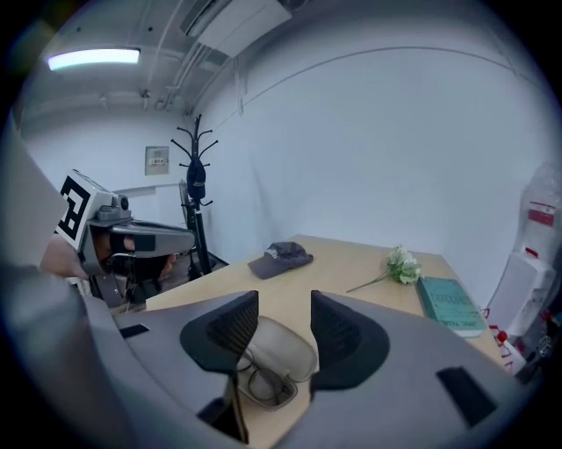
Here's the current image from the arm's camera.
Out of the spot at (x=285, y=173) and the case located at (x=285, y=346), which one is the farther away? Reply in plain English.
Answer: The spot at (x=285, y=173) is deeper.
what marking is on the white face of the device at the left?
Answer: It has a black and white square marker, like a fiducial tag.
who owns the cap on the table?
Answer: Can't tell from the photo.
How far away from the viewer does the spot at (x=162, y=190) sit, in m? Reply in plain English.
Answer: Its depth is about 2.300 m.
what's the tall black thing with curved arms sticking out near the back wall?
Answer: It's a coat rack.
Could you check if the spot at (x=295, y=187) is closer to the camera than 0.7 m? Write 1 for yes and 0 for no.
Answer: 0
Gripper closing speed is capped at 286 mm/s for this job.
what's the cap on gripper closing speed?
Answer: It's capped at 286 mm/s.
Need depth of the spot at (x=357, y=138) from the camera. Report lengths in m. Reply in plain English.
Answer: It's about 0.758 m away.
